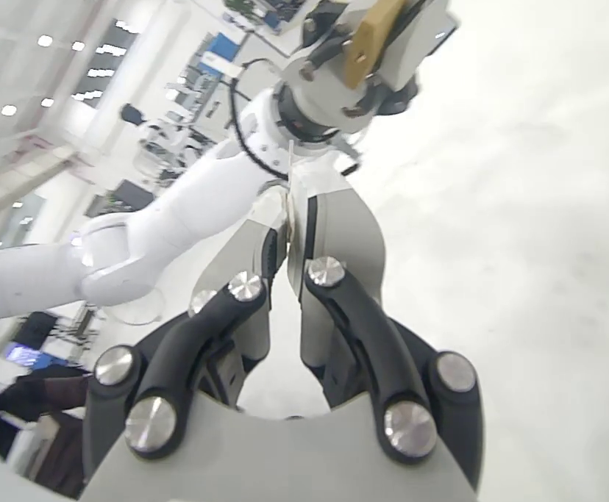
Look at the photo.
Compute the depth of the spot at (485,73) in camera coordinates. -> 43.1cm.
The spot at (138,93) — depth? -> 539.8cm.
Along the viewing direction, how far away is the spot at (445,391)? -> 7.3cm.
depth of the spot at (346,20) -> 18.2cm.
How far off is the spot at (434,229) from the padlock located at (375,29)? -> 29.7cm.
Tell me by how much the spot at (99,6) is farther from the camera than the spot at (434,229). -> 429.4cm.
